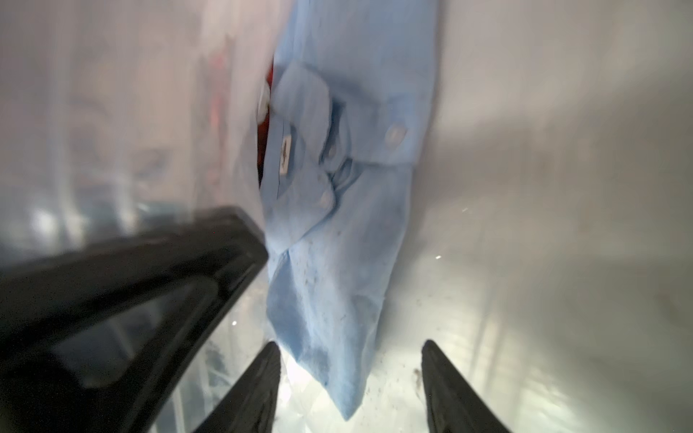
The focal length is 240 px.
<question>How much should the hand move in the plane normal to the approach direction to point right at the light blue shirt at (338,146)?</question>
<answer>0.7 cm to the left, then 5.3 cm up</answer>
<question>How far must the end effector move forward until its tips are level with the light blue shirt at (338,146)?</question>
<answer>10.3 cm</answer>
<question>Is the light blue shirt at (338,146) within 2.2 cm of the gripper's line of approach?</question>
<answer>nope</answer>
